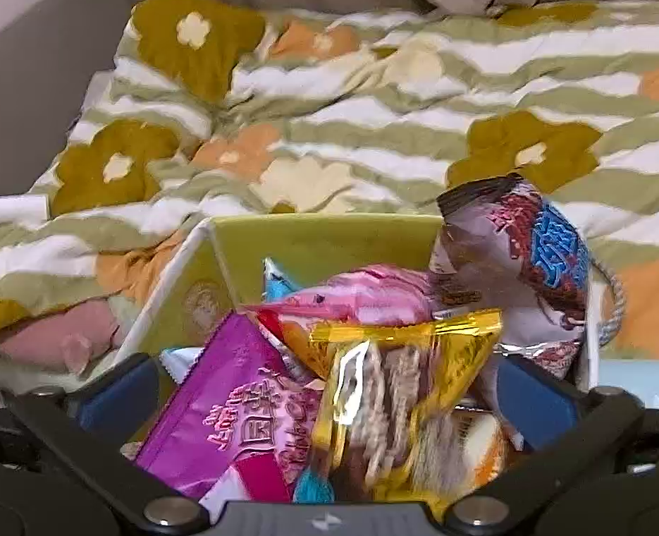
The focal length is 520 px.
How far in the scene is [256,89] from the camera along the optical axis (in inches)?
40.61

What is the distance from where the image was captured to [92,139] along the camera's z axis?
102.3 cm

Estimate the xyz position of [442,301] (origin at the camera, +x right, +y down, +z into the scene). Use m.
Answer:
(0.049, 0.015, 0.225)

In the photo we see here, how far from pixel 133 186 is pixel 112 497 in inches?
37.07

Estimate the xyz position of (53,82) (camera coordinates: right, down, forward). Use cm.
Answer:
(-70.3, -46.4, 114.1)

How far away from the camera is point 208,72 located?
1044 mm

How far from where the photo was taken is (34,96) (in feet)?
3.60

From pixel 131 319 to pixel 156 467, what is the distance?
0.58 m

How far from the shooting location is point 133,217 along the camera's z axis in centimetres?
82.6

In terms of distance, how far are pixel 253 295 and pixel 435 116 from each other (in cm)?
61.6

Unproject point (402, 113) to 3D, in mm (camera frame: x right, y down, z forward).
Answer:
(131, -274, 903)

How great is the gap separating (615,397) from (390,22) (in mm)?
1271

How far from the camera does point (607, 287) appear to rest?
0.57m

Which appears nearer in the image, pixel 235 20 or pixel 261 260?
pixel 261 260

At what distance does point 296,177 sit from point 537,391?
772 mm

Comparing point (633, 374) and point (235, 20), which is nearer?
point (633, 374)

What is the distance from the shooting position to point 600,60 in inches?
32.46

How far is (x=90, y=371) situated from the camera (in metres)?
0.76

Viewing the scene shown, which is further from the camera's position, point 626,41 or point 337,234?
point 626,41

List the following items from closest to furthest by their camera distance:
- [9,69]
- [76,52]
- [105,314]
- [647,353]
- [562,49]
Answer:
[647,353] < [105,314] < [562,49] < [9,69] < [76,52]

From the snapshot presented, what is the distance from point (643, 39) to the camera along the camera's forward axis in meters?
0.80

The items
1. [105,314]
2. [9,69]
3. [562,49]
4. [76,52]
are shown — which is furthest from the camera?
[76,52]

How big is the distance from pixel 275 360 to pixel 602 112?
29.04 inches
